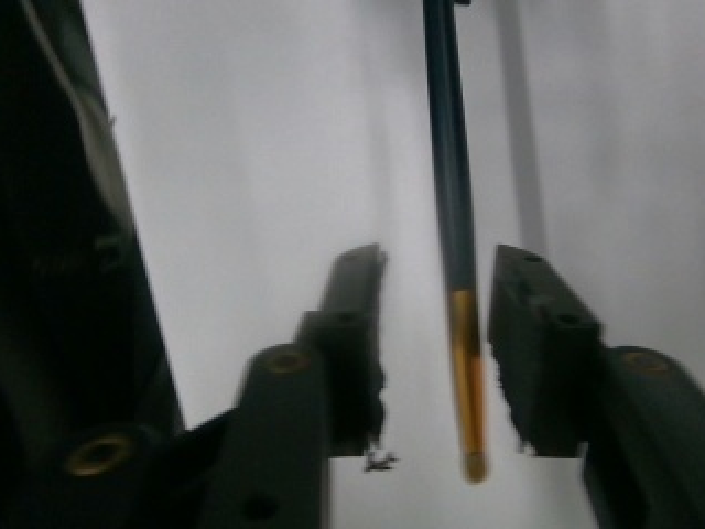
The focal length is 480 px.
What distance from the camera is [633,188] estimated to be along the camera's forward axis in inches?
6.10

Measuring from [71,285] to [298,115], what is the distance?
13.1cm

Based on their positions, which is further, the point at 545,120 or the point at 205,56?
the point at 205,56

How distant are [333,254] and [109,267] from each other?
4.56 inches

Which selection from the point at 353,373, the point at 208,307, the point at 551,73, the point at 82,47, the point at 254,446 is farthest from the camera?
the point at 82,47

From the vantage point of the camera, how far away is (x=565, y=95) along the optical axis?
0.513ft

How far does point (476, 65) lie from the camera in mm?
162

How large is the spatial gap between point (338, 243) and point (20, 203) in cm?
14.2

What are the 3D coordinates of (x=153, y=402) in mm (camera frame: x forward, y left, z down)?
(262, 105, 73)

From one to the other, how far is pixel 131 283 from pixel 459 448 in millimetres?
169

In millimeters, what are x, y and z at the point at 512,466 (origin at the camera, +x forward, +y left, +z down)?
(178, -61, 77)

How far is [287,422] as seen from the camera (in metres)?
0.063

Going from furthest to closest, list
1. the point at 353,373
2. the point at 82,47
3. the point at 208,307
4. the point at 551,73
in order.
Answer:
the point at 82,47 > the point at 208,307 > the point at 551,73 > the point at 353,373

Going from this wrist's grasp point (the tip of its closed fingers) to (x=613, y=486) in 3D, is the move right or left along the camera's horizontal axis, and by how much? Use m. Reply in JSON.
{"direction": "right", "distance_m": 0.019}

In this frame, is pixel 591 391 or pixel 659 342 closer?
pixel 591 391

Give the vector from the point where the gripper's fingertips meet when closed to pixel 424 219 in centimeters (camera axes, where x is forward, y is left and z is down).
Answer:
(6.2, -0.9, -2.3)

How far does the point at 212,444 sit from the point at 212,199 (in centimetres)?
13.8

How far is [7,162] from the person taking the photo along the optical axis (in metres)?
0.217

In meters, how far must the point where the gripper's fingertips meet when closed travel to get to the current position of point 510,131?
0.082

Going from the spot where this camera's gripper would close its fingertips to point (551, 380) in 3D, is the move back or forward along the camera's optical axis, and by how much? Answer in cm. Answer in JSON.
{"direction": "back", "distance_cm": 3.6}

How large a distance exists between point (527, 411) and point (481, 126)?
0.369ft

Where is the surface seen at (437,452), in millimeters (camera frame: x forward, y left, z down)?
(185, -33, 74)

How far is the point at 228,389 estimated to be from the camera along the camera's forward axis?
0.204 metres

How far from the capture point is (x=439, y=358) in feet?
0.590

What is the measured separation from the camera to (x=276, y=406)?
66 millimetres

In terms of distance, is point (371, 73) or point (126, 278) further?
point (126, 278)

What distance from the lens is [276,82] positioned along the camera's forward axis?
18.0cm
